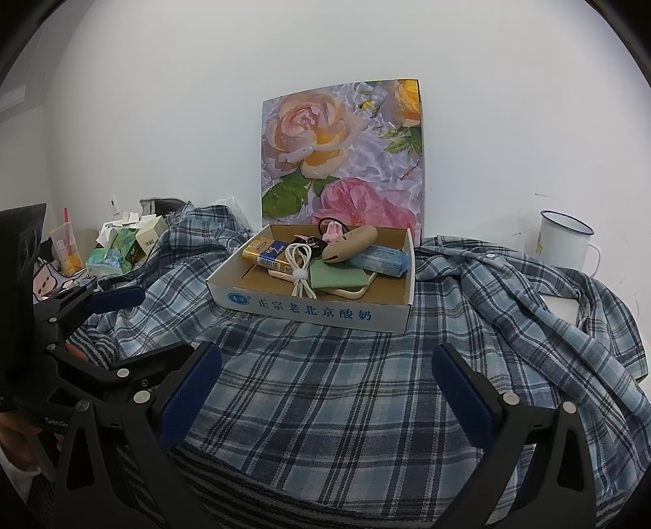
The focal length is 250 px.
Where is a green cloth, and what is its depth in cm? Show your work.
Location: (324, 276)
Edges: (310, 274), (365, 272)
Size in the image = √((365 - 310)² + (274 - 272)²) = 55 px
Physical size ≈ 7.0 cm
Depth = focal length · physical size / size in the image = 250 · 7.0 / 55 = 31.8 cm
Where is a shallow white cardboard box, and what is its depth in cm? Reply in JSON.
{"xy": [349, 315], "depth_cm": 24.9}
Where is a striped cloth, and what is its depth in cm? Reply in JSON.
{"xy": [340, 421], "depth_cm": 17.1}
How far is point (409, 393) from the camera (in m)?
0.18
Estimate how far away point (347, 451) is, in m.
0.15
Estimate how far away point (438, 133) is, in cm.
35.1
